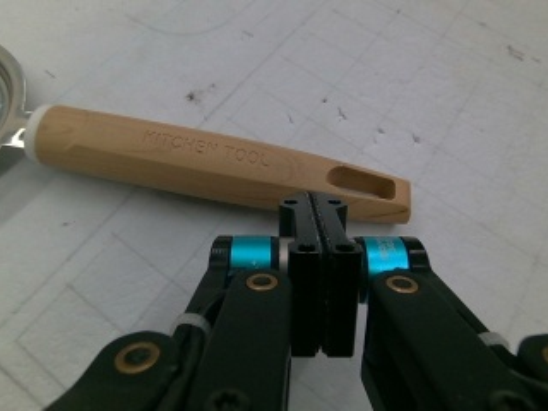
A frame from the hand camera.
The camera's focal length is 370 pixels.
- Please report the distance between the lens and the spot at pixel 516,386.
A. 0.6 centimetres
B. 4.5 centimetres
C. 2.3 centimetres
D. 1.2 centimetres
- B.
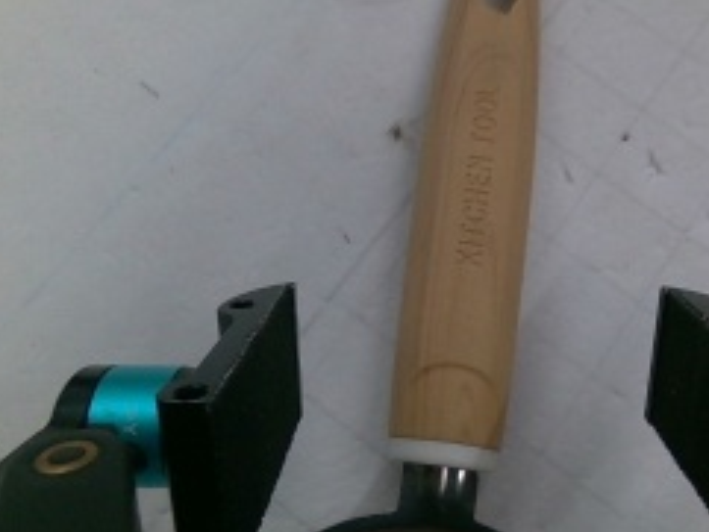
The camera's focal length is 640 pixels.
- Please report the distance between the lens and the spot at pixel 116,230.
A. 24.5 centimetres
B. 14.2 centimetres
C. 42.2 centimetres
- B.
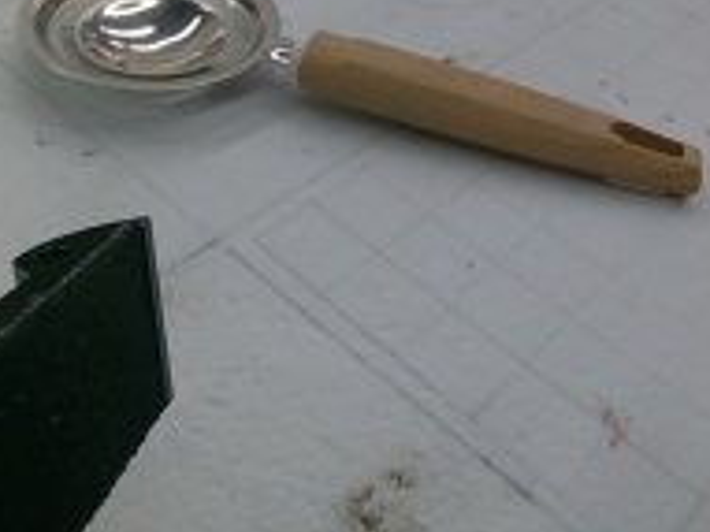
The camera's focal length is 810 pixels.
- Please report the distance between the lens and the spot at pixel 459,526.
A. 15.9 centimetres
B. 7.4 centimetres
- A.
